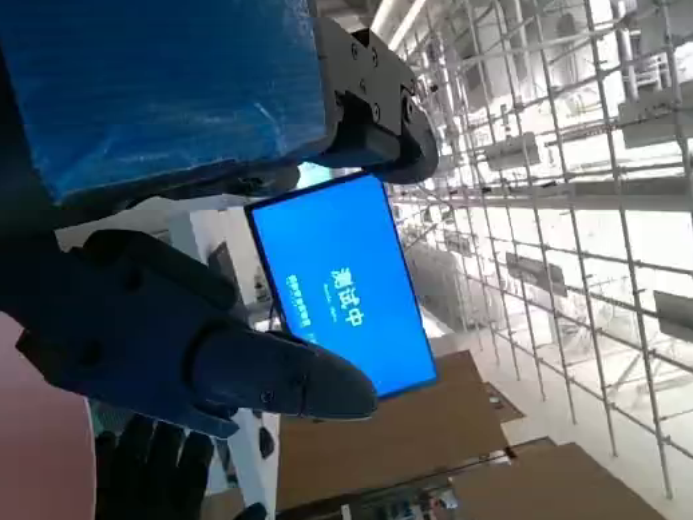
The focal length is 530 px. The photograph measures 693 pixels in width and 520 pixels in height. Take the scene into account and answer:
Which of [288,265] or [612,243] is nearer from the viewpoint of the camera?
[288,265]

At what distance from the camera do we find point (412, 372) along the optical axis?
1284mm

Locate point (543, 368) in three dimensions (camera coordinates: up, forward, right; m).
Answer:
(-0.912, 4.439, 1.662)

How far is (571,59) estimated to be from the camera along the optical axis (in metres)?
3.421

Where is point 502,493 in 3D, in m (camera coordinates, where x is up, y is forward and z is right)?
(-1.345, 3.021, 0.895)

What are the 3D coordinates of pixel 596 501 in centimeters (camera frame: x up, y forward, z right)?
(-130.1, 282.4, 134.0)

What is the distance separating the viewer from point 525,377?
185.83 inches

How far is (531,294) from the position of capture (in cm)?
445.9

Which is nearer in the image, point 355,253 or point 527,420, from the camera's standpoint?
point 355,253

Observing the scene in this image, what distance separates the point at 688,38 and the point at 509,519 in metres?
2.597

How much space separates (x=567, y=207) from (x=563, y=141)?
0.455 meters

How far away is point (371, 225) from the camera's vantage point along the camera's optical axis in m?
1.231

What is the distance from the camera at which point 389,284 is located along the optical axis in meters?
1.253

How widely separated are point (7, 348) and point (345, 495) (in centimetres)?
323.5

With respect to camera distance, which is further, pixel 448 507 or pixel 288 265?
pixel 448 507

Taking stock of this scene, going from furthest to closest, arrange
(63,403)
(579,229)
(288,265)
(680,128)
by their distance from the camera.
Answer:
(579,229) → (680,128) → (288,265) → (63,403)

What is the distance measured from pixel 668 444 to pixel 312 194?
3082mm

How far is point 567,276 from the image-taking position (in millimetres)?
3925

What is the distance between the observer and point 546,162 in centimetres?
386.7

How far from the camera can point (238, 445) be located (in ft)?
3.603

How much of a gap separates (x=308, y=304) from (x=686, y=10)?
2.514 metres

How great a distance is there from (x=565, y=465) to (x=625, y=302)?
106.9 centimetres

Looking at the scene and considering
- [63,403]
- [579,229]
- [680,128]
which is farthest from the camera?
[579,229]
